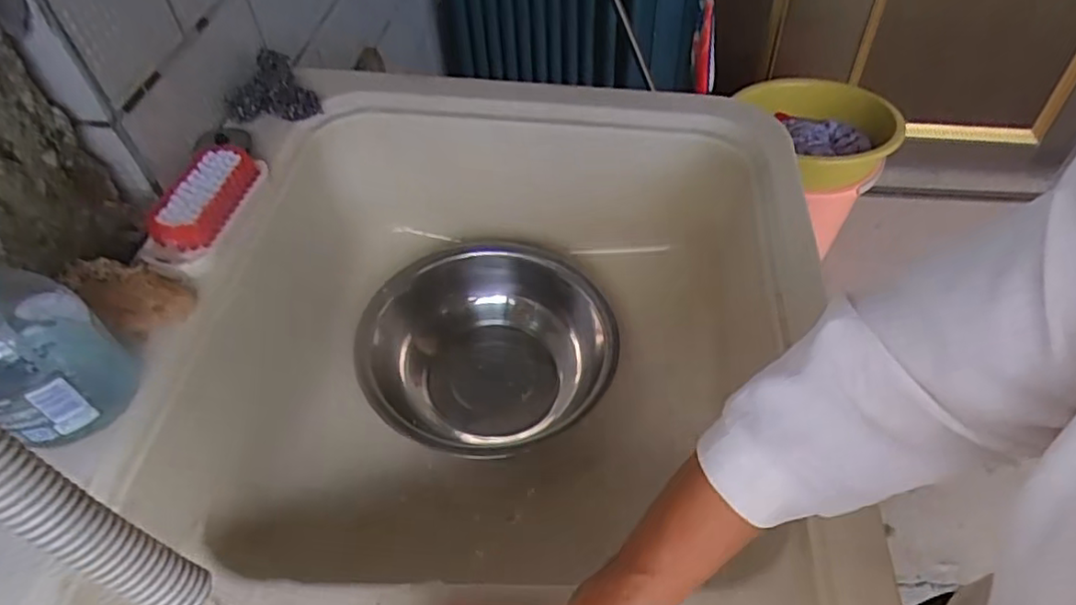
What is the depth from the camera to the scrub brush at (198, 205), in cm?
56.2
